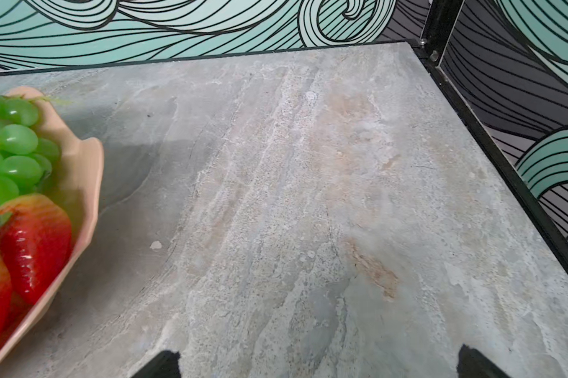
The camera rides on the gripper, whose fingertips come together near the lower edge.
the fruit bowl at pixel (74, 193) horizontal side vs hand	left
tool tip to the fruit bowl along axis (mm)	111
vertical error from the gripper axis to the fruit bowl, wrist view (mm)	9 up
